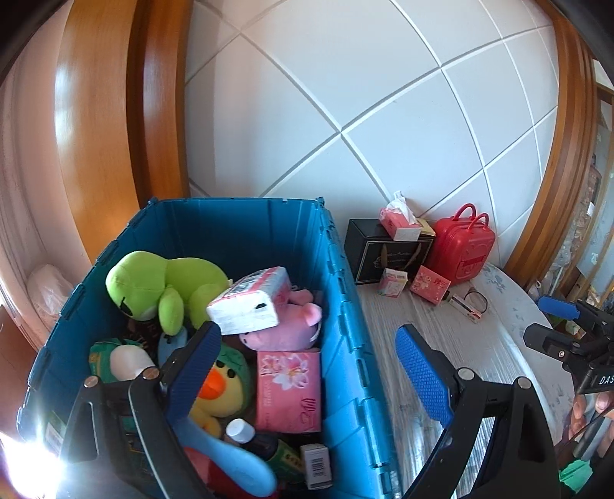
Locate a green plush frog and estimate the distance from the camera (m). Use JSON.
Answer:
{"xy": [161, 284], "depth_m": 0.293}

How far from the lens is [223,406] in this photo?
0.25 meters

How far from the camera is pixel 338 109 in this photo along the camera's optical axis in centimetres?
55.9

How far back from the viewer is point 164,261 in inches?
12.59

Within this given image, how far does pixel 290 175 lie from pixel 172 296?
504 millimetres

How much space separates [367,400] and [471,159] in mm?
895

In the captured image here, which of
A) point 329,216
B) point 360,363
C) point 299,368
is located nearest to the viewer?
point 360,363

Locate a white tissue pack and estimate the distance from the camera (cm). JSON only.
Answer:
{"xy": [250, 303], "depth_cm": 28.3}

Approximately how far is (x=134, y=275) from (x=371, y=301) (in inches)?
25.43

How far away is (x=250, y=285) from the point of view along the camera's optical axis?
30.9 cm

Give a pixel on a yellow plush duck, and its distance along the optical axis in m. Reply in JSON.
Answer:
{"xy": [221, 395], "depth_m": 0.251}

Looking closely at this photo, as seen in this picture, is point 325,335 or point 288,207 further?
point 288,207

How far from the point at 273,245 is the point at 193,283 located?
27.4 centimetres

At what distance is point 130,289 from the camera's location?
0.25 meters

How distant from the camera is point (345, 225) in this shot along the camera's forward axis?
2.578 feet

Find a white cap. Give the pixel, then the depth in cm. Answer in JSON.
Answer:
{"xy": [250, 438], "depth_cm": 20.5}

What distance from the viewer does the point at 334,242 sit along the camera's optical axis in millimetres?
369

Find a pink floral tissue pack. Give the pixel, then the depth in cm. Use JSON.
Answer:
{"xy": [289, 386], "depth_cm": 27.8}

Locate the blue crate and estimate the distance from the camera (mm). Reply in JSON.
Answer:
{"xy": [338, 292], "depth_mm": 290}

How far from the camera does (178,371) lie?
0.07 metres

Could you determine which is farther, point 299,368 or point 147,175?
point 147,175

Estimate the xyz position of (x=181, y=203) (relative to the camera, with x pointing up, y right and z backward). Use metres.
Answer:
(0.131, -0.294, -0.494)

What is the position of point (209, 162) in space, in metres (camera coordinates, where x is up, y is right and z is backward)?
(0.283, -0.281, -0.611)
